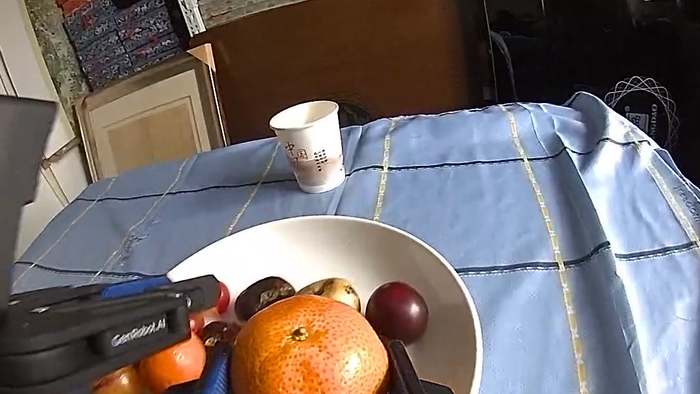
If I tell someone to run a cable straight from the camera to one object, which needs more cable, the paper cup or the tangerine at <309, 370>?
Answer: the paper cup
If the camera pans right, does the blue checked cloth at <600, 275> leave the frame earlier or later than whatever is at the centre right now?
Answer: later
